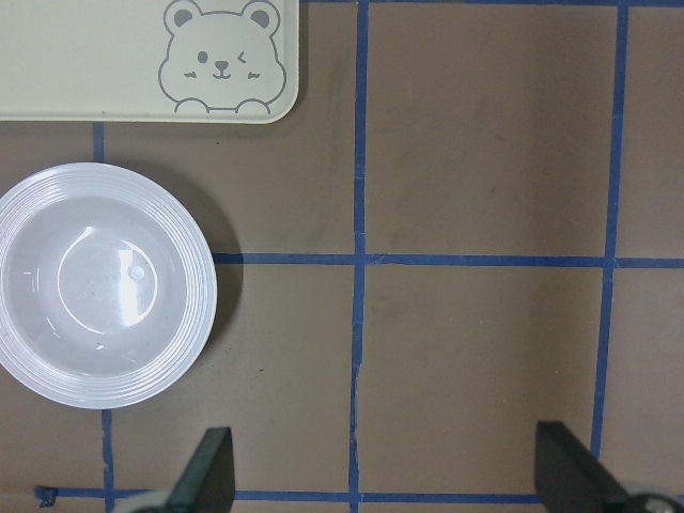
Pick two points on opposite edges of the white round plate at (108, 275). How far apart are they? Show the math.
Actual span: about 22.0 cm
Opposite edges: (108, 166), (108, 407)
Apparent span = 407 - 166 = 241 px
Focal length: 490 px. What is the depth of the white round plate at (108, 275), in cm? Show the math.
Distance = focal length * actual span / apparent span = 490 * 22.0 / 241 = 44.7 cm
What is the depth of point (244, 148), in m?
0.458
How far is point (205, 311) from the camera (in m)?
0.444
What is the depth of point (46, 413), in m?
0.482
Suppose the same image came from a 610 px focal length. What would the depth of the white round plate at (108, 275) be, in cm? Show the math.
Distance = focal length * actual span / apparent span = 610 * 22.0 / 241 = 55.7 cm
